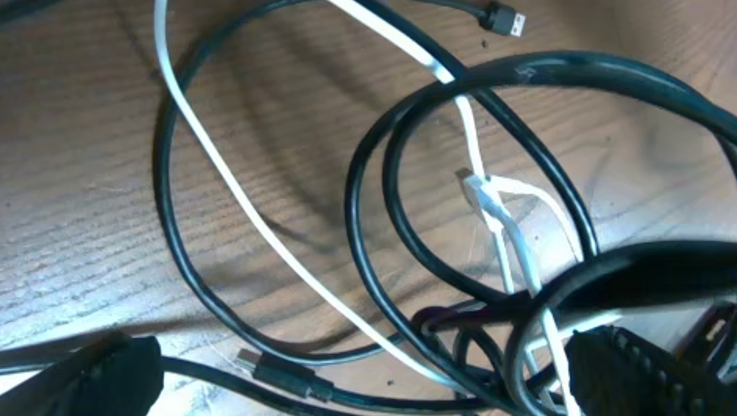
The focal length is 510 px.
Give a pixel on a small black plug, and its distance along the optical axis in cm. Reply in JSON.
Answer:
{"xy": [503, 17], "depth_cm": 26.5}

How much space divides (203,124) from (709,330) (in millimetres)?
481

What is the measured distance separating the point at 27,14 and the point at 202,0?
0.054m

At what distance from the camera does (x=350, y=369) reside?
23.0 centimetres

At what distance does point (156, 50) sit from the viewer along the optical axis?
0.549 ft

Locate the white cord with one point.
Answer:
[344, 2]

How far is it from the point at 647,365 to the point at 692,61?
44.4 centimetres

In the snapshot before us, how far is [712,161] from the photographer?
0.466 meters

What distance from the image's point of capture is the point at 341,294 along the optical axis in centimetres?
22.3

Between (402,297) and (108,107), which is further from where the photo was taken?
(402,297)

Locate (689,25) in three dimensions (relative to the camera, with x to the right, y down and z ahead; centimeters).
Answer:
(27.3, -15.5, 42.0)

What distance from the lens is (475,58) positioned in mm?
263

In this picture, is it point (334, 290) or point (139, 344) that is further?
point (334, 290)

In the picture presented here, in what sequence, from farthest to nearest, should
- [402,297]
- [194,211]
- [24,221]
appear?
[402,297], [194,211], [24,221]

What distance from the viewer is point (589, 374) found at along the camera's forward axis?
9.4cm

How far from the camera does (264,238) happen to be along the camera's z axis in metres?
0.199

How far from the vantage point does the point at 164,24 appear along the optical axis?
6.52 inches

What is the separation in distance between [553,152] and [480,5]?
0.338ft

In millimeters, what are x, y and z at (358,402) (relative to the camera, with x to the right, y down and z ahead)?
(-4, 83, 222)
